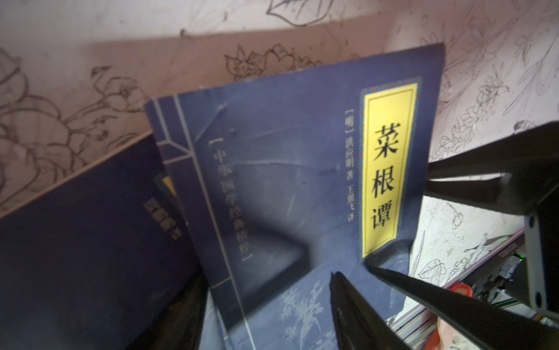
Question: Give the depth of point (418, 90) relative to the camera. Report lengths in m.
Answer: Roughly 0.095m.

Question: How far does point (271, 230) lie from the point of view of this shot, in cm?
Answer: It's 8.7cm away.

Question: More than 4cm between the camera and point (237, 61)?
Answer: Yes.

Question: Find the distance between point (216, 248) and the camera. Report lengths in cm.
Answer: About 7.7cm from the camera.

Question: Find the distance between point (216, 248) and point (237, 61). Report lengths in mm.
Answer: Approximately 80mm.

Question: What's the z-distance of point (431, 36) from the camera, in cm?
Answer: Roughly 13.6cm from the viewpoint.

